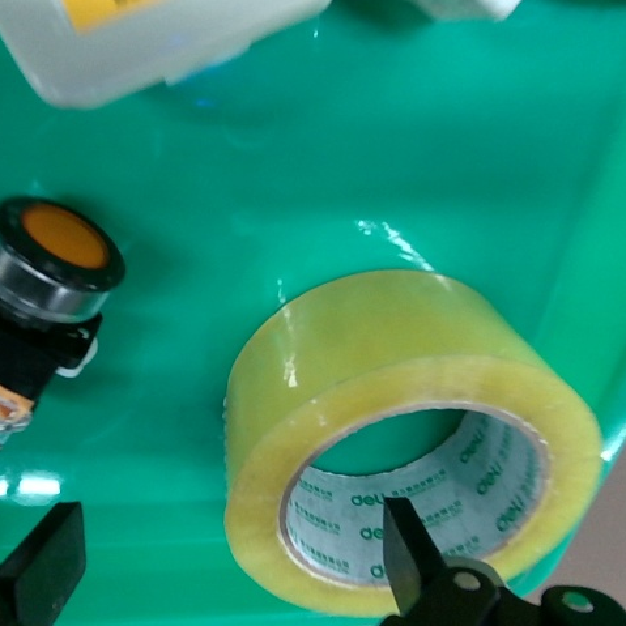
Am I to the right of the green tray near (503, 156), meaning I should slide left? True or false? false
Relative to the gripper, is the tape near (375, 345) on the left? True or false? false
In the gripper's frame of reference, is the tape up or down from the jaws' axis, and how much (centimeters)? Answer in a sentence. From the hand camera's perspective, the tape is offset from the gripper centerline by 5.8 centimeters up.
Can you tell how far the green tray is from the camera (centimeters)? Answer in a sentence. The distance from the camera to the green tray is 14.3 centimeters.
